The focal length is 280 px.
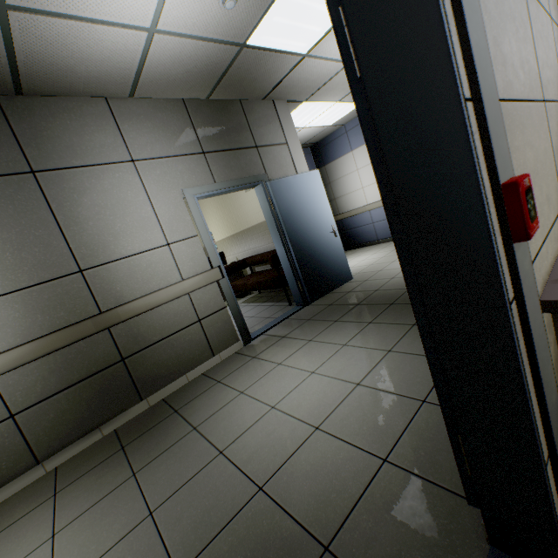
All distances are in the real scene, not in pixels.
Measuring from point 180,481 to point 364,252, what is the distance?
663 cm

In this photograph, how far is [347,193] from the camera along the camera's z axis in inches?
314

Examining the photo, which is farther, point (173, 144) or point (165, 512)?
point (173, 144)

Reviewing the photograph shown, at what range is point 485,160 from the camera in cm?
66

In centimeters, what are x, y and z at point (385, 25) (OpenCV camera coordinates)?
(25, -59, 65)

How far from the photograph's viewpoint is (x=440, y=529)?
111 centimetres

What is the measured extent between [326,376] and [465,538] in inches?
55.4

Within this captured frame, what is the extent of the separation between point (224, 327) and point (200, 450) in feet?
5.72

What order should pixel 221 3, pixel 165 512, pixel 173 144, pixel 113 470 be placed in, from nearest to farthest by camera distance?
pixel 165 512 → pixel 113 470 → pixel 221 3 → pixel 173 144

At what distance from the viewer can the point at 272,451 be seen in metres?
1.82

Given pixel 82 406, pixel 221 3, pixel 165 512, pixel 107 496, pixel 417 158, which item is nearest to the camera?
pixel 417 158

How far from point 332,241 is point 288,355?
8.14ft

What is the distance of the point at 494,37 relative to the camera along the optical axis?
0.81 meters

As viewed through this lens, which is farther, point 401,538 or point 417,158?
point 401,538

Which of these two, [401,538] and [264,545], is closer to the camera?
[401,538]

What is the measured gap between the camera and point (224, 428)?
2.22m

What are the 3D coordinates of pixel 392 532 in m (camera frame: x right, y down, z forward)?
(0.47, 1.05, 1.16)

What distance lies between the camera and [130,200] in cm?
312

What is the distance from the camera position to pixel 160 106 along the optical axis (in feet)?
11.2

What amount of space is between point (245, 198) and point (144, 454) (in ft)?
16.4

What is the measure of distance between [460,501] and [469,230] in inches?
47.5

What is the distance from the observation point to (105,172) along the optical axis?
9.82ft

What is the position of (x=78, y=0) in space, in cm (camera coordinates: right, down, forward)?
(-141, -196, 196)
